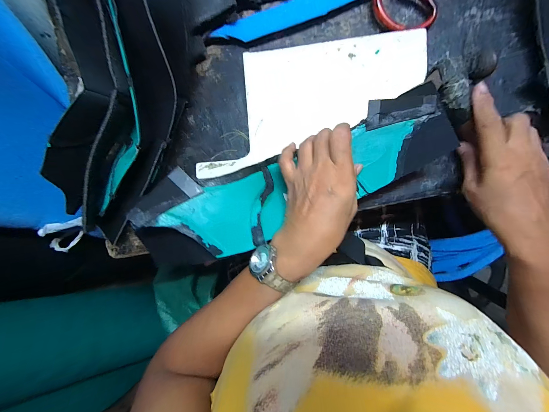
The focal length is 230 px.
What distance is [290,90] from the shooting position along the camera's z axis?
0.988 ft

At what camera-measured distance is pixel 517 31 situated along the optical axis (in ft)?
0.90

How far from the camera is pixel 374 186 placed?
0.889ft

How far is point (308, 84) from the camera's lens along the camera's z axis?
29.7 centimetres

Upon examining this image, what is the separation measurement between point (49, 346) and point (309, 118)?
76.5 centimetres

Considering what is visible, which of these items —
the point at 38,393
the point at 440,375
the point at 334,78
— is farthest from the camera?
the point at 38,393

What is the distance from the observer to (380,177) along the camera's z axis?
26.8 cm

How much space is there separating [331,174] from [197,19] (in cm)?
26.2

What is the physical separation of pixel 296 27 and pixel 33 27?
1.306 feet

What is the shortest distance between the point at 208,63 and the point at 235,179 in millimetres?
206

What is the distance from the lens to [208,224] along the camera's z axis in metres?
0.22

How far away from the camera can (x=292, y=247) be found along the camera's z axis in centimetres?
21.9

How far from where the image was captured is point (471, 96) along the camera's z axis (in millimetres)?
249

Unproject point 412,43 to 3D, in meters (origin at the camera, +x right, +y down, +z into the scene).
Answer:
(0.163, -0.192, 0.274)

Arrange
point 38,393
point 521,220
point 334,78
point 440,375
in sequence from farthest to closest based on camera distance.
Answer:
point 38,393, point 334,78, point 521,220, point 440,375

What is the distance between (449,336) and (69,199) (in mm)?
455

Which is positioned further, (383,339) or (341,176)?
(341,176)

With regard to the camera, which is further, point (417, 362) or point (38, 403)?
point (38, 403)

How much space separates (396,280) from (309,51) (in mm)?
289

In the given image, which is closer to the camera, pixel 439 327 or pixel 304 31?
pixel 439 327

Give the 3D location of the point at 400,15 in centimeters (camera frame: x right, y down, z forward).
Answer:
(16.0, -24.2, 29.4)

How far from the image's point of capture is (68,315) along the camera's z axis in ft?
1.94

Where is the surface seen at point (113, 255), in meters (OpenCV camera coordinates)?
(-0.259, 0.079, 0.373)
